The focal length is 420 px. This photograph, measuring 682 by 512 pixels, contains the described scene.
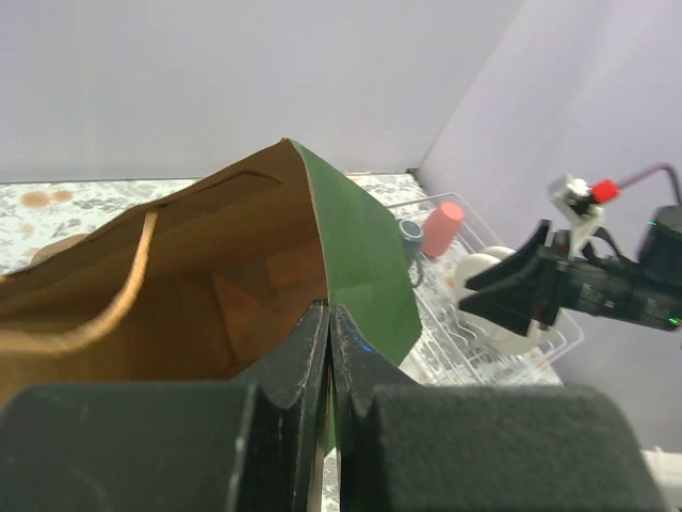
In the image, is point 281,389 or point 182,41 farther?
point 182,41

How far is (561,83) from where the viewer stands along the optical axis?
842 mm

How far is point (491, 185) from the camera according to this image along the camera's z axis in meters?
1.001

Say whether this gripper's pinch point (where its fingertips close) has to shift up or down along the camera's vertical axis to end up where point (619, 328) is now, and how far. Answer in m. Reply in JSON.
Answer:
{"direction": "down", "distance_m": 0.115}

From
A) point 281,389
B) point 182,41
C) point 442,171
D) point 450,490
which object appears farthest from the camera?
point 442,171

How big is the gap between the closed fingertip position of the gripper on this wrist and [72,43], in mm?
672

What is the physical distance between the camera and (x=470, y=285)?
1.699 ft

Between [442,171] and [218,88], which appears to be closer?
[218,88]

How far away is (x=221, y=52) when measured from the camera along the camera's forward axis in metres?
0.701

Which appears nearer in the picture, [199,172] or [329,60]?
[329,60]

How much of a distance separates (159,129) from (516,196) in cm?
76.6

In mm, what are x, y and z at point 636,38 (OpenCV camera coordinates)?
(534, -388, 726)

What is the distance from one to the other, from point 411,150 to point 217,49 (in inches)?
23.35

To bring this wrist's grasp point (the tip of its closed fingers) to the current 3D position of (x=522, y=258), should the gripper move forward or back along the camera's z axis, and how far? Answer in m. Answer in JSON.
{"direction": "forward", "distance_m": 0.326}

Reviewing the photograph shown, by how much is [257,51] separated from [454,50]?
0.453 meters

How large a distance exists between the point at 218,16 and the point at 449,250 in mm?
681

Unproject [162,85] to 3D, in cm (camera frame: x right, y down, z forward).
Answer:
(-28.8, -29.5, 70.2)

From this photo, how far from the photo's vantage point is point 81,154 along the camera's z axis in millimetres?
729

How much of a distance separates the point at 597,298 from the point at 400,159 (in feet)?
2.594

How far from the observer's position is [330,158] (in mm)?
1011

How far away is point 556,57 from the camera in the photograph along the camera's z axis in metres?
0.842

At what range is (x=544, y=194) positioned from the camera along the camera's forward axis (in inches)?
35.30

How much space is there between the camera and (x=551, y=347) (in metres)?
0.902

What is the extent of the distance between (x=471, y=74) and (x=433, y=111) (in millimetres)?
119

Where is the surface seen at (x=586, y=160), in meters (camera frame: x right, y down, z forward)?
(0.501, -0.196, 0.817)

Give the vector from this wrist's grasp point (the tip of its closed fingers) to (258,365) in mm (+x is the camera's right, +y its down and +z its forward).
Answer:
(-14, 4, -62)

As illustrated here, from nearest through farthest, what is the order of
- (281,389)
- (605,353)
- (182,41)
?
(281,389)
(182,41)
(605,353)
